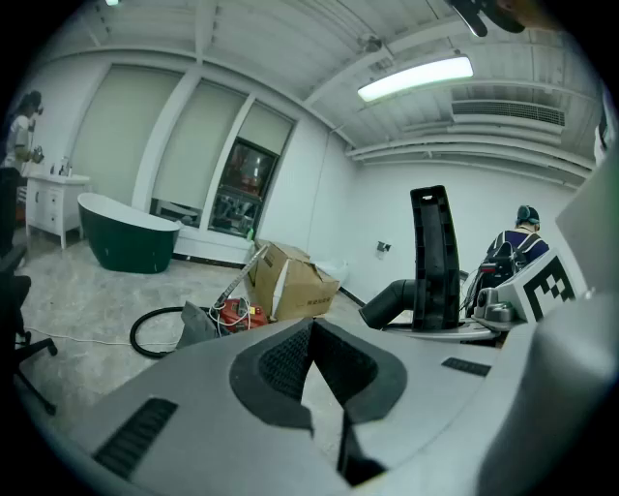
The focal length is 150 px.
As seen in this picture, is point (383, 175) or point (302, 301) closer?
point (302, 301)

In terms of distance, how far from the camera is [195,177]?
1.525 metres

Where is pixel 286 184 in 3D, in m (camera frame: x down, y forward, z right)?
(-0.913, 2.098, -0.382)

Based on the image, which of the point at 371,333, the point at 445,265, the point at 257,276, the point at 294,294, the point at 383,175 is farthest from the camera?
the point at 383,175

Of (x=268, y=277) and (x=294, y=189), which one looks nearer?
(x=268, y=277)

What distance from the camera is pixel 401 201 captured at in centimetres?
200.5

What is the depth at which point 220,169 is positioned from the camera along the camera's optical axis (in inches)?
62.52

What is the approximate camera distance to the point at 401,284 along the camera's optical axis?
0.157 meters

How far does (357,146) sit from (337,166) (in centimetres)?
56.1

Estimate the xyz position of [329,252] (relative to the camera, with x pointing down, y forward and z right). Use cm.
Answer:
(14.5, 285.9, 34.0)

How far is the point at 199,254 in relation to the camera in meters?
1.726

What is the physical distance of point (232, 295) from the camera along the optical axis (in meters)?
1.421

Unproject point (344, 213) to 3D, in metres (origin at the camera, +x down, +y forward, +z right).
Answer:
(-0.627, 2.841, 0.652)

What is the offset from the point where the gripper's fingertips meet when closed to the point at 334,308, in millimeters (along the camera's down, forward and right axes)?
(827, 1807, 297)

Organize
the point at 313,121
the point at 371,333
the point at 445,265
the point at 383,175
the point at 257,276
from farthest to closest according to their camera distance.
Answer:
the point at 383,175
the point at 313,121
the point at 257,276
the point at 445,265
the point at 371,333

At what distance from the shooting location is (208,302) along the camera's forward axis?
1161 millimetres

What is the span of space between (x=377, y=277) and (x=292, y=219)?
161.4cm

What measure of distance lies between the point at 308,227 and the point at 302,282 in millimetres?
1349

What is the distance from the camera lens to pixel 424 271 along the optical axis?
0.141 metres

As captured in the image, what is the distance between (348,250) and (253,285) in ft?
5.574

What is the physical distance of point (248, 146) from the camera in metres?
1.861

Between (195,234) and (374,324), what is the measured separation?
2204 mm

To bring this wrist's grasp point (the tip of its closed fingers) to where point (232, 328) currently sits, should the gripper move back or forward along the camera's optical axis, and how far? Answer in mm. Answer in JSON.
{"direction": "forward", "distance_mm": 520}

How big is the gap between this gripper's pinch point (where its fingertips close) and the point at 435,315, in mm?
125

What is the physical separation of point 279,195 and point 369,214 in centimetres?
154.1

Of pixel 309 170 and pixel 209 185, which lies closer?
pixel 209 185

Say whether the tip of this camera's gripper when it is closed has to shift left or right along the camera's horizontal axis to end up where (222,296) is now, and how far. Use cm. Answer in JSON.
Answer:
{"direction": "left", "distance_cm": 47.6}
